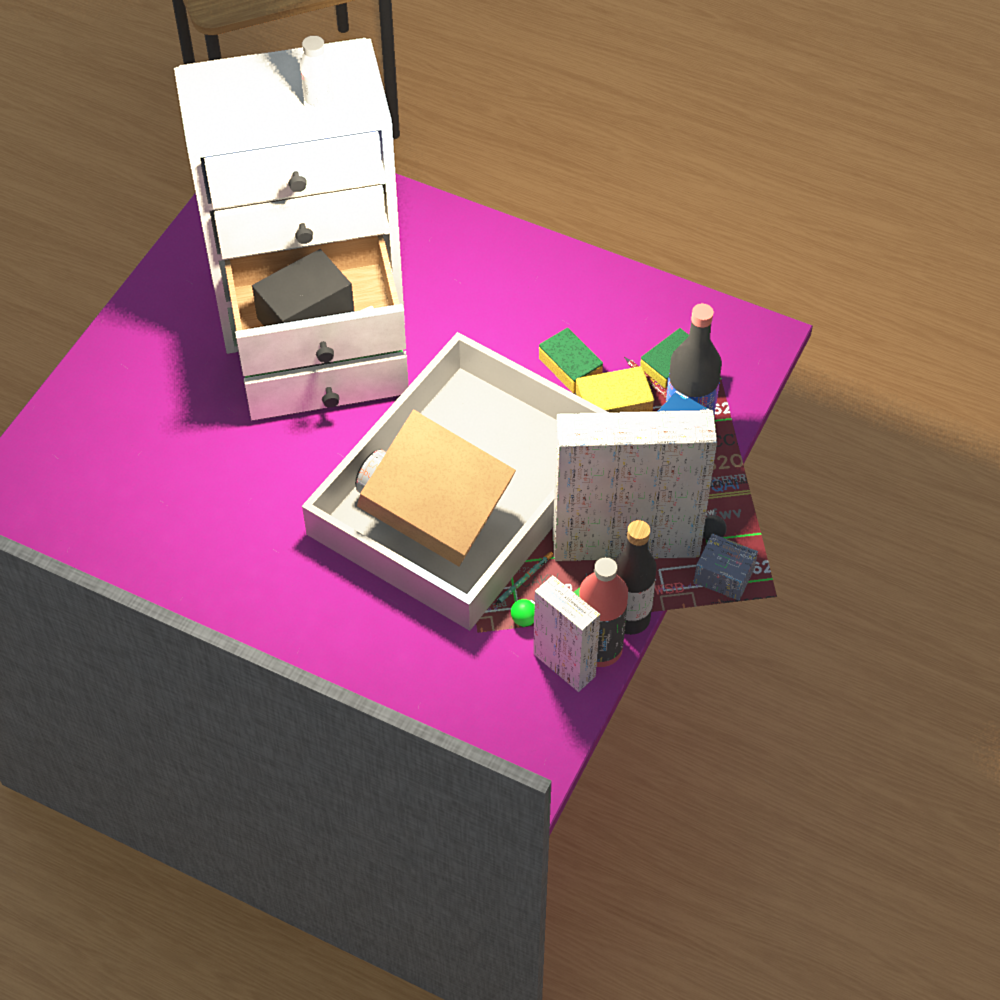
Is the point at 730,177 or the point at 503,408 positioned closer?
the point at 503,408

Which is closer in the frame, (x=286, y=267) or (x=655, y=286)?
(x=286, y=267)

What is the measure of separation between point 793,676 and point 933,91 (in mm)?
1629

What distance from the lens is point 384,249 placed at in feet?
9.713

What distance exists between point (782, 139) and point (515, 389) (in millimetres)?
1661

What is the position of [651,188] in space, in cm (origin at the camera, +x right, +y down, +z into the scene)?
(34.1, -70.1, 433.6)

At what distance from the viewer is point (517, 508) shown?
9.599 feet

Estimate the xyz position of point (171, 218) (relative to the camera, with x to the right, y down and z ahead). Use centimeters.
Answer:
(-73.1, -62.6, 428.8)

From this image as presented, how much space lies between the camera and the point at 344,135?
2.896 meters

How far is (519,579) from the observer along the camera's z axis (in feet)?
9.348

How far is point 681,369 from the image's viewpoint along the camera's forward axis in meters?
2.830

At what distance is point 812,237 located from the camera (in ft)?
13.946

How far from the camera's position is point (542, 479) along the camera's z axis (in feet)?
9.699

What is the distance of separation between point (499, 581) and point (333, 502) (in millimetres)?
290

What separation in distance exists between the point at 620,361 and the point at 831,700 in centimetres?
88.9

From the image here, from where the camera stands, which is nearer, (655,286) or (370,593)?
(370,593)

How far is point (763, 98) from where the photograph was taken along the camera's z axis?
4.497 m
